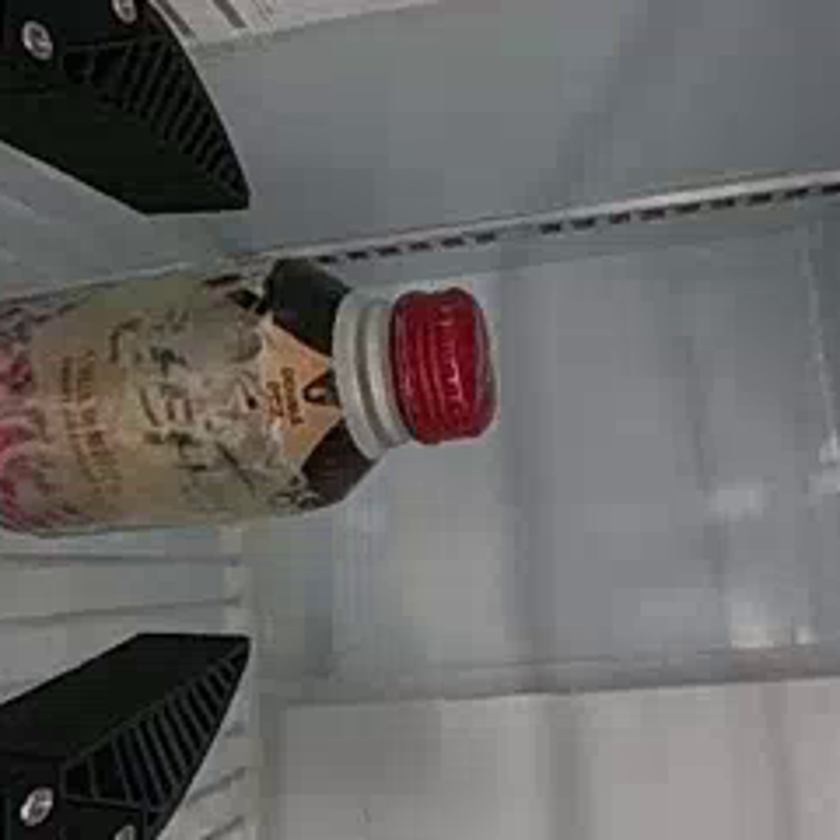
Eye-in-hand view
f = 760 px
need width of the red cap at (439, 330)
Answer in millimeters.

24 millimeters.

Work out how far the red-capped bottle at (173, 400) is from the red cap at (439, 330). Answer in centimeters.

6.1 centimeters.

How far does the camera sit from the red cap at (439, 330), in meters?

0.177 meters.

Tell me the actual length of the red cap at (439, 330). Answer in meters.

0.034 meters.

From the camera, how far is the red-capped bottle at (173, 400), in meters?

0.169 meters.

